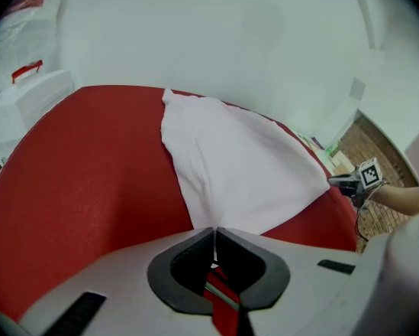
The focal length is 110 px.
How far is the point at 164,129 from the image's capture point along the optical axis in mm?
199

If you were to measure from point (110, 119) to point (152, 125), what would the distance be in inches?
3.51

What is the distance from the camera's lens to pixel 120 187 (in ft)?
0.372

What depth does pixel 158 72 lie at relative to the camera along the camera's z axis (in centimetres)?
36.3

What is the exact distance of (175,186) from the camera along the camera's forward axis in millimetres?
142

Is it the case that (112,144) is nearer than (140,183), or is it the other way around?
(140,183)

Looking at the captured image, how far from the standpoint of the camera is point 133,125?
0.632ft

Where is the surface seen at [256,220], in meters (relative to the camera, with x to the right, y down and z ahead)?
(0.064, 0.071, 0.141)

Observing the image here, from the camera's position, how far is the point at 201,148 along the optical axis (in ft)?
0.616

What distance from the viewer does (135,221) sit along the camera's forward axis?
0.319 feet

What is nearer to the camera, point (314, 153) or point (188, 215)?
point (188, 215)

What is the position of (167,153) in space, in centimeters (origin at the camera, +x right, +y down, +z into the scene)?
(-6.4, -2.3, 17.1)

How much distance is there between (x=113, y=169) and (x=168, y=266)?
0.137m

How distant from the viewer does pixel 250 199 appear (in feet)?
0.503

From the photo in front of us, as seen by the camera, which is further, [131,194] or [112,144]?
[112,144]

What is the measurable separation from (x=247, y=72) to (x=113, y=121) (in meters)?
0.579

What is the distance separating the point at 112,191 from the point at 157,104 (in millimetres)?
269
